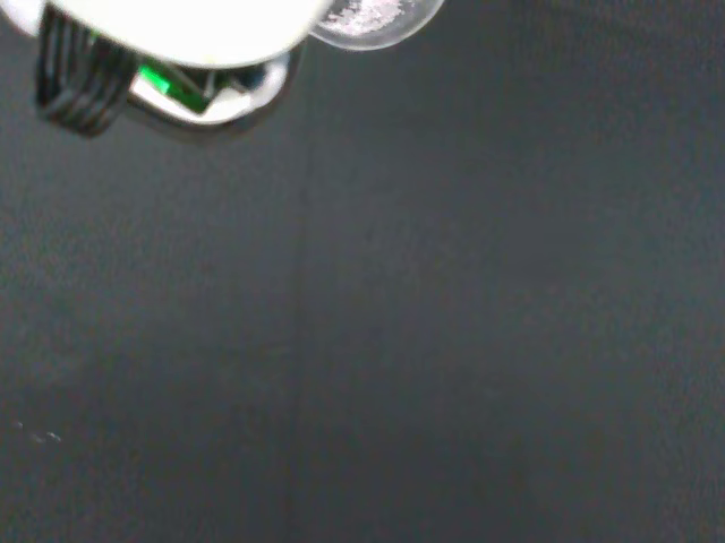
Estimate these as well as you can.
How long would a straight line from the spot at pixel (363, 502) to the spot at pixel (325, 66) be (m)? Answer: 0.259
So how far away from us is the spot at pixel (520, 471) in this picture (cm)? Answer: 33.5
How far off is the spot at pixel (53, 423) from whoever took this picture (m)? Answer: 0.284
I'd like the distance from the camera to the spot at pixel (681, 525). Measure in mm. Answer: 346
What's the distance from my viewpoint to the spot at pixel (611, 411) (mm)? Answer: 366
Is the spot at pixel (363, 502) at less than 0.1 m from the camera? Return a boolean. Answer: false
